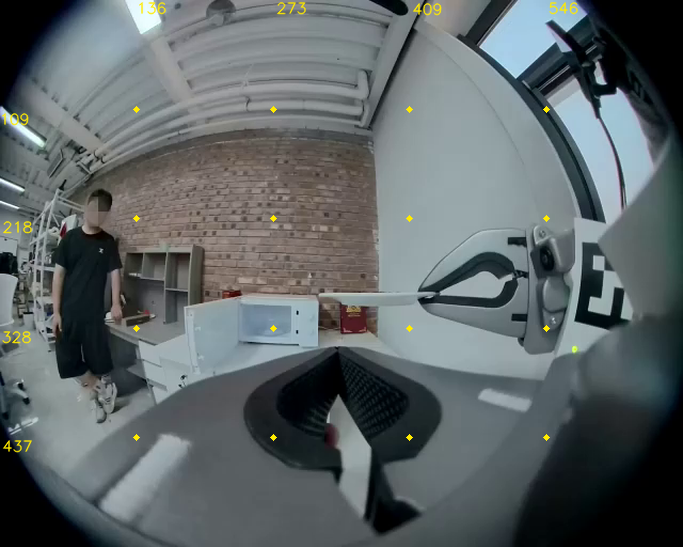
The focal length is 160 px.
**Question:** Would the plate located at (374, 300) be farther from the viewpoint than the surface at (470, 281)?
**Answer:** Nope

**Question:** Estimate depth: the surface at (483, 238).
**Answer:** 0.114 meters

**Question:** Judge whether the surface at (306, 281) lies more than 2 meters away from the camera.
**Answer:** Nope

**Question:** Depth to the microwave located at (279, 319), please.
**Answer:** 1.026 meters

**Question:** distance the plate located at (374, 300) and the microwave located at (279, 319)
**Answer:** 1.030 meters

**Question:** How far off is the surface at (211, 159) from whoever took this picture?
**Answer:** 1.051 meters

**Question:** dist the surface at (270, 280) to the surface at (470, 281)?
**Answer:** 1.142 meters

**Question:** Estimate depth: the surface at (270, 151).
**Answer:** 1.157 meters

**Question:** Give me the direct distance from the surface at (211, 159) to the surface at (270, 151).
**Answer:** 0.566 meters

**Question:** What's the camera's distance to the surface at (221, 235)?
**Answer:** 1.045 meters

